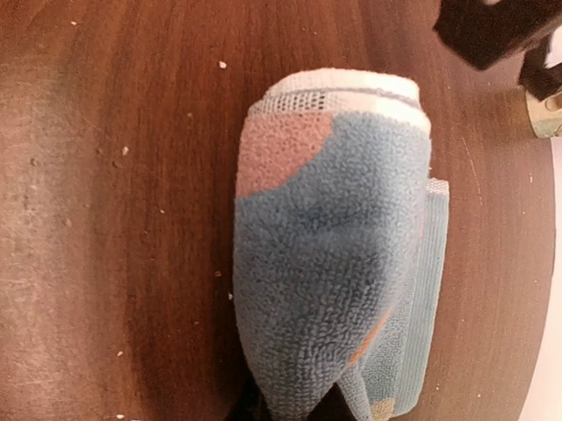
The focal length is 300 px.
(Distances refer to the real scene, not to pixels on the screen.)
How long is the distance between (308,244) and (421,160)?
34 mm

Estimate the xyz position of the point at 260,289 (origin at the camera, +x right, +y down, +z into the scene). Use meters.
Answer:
(-0.006, 0.019, 0.069)

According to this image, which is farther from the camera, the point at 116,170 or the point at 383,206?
the point at 116,170

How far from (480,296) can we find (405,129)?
0.672ft

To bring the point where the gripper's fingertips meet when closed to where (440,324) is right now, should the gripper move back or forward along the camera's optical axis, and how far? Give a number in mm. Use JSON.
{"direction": "forward", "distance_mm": 75}

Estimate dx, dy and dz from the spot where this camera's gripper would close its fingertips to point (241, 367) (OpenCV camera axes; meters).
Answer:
(-0.019, 0.008, 0.013)

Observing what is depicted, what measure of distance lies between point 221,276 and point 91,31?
104mm

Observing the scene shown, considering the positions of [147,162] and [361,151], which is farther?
[147,162]

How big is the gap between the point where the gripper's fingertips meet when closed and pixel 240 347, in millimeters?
23

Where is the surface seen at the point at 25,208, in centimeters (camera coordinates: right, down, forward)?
(-8.4, 0.0, 7.1)

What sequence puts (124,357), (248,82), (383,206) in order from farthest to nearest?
(248,82)
(124,357)
(383,206)

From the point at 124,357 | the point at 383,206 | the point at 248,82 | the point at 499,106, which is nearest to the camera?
the point at 383,206

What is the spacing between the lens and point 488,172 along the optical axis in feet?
0.66

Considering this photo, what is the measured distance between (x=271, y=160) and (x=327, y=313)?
0.127ft

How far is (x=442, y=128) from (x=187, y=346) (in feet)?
0.61

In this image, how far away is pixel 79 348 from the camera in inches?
3.04

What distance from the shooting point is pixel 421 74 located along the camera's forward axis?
16.1cm

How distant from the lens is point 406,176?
2.52 inches

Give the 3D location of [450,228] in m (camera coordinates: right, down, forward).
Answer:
(0.106, 0.013, 0.170)

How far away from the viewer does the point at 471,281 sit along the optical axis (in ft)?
0.62

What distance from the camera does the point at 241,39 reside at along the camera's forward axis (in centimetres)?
10.7

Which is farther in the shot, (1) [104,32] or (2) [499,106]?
(2) [499,106]

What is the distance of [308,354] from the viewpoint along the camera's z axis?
0.06 metres

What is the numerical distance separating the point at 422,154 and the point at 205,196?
0.07 meters

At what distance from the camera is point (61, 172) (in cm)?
7.7

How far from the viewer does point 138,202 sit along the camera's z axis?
9.0 centimetres

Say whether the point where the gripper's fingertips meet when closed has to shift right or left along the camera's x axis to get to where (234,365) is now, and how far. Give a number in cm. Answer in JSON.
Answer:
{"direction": "left", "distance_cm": 2.1}
